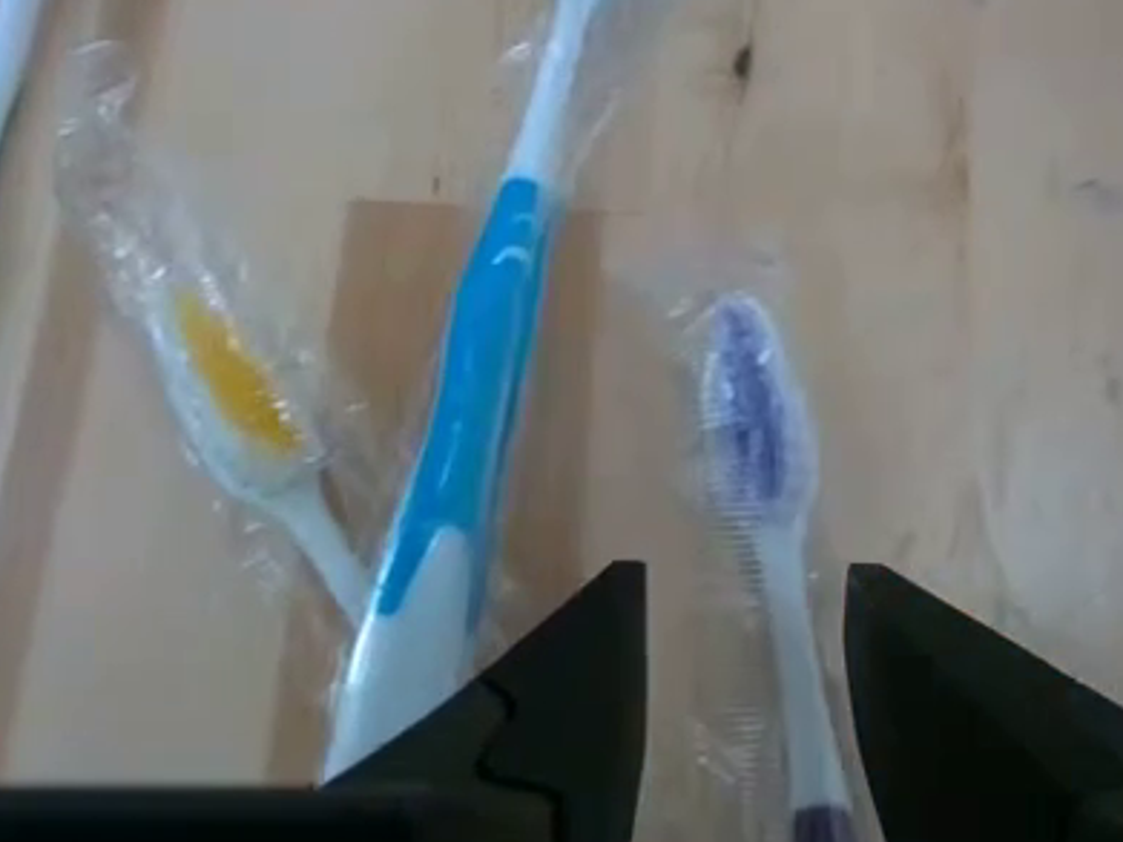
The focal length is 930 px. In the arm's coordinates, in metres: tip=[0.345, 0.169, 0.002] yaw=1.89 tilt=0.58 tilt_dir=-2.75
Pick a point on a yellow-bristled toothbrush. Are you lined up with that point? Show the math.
Yellow-bristled toothbrush: at (239, 406)
Where the gripper would land: (742, 603)
Error right in the picture: about -0.069 m
Error up in the picture: about 0.027 m
Picture right, in the arm's axes = (cos(yaw), sin(yaw)) = (cos(1.89), sin(1.89)) = (-0.314, 0.949)
Picture up, in the arm's axes = (-sin(yaw), cos(yaw)) = (-0.949, -0.314)
Move = error right * picture right + error up * picture up = -0.069 * (-0.314, 0.949) + 0.027 * (-0.949, -0.314) = (-0.004, -0.074) m
New position = tip + move = (0.345, 0.169) + (-0.004, -0.074) = (0.341, 0.095) m
Length of the move = sqrt((-0.004)^2 + (-0.074)^2) = 0.074 m
Lined up (within 0.02 m)? 0.074 >= 0.02, so no
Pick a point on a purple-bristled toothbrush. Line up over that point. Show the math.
Purple-bristled toothbrush: at (751, 403)
Where the gripper would land: (742, 603)
Error right in the picture: about 0.002 m
Error up in the picture: about 0.028 m
Picture right, in the arm's axes = (cos(yaw), sin(yaw)) = (cos(1.89), sin(1.89)) = (-0.314, 0.949)
Picture up, in the arm's axes = (-sin(yaw), cos(yaw)) = (-0.949, -0.314)
Move = error right * picture right + error up * picture up = 0.002 * (-0.314, 0.949) + 0.028 * (-0.949, -0.314) = (-0.027, -0.007) m
New position = tip + move = (0.345, 0.169) + (-0.027, -0.007) = (0.318, 0.162) m
Length of the move = sqrt((-0.027)^2 + (-0.007)^2) = 0.028 m
Already lined up (within 0.02 m)? 0.028 >= 0.02, so no
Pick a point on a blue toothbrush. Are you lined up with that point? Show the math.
Blue toothbrush: at (406, 668)
Where the gripper would land: (742, 603)
Error right in the picture: about -0.040 m
Error up in the picture: about -0.008 m
Picture right, in the arm's axes = (cos(yaw), sin(yaw)) = (cos(1.89), sin(1.89)) = (-0.314, 0.949)
Picture up, in the arm's axes = (-sin(yaw), cos(yaw)) = (-0.949, -0.314)
Move = error right * picture right + error up * picture up = -0.040 * (-0.314, 0.949) + (-0.008) * (-0.949, -0.314) = (0.020, -0.035) m
New position = tip + move = (0.345, 0.169) + (0.020, -0.035) = (0.365, 0.134) m
Length of the move = sqrt(0.020^2 + (-0.035)^2) = 0.040 m
Lined up (within 0.02 m)? 0.040 >= 0.02, so no
